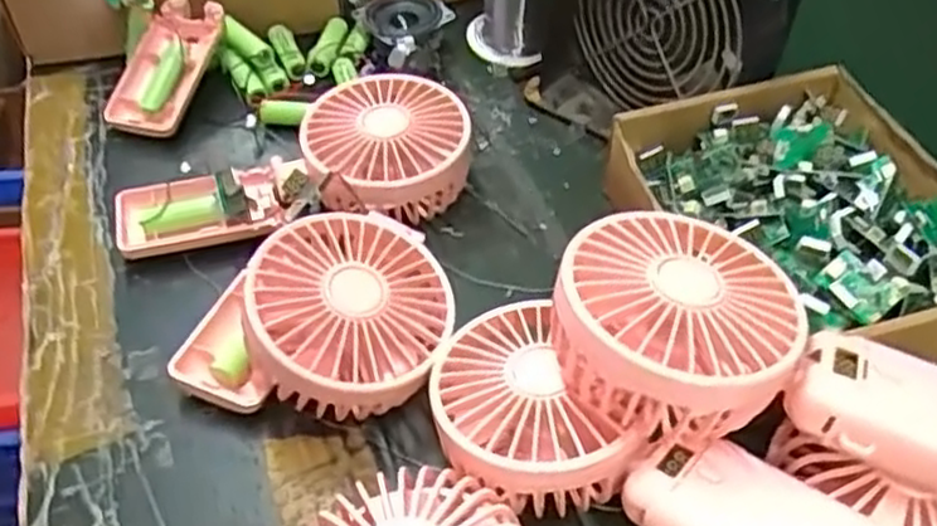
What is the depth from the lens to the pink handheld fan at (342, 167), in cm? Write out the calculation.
Opposite edges: (113, 198), (471, 153)
Actual span parallel to the image plane ≈ 19.0 cm
Apparent span = √((471 - 113)² + (198 - 153)²) = 361 px
Focal length ≈ 850 px
Distance from the camera = focal length × actual span / apparent span = 850 × 19.0 / 361 = 44.7 cm
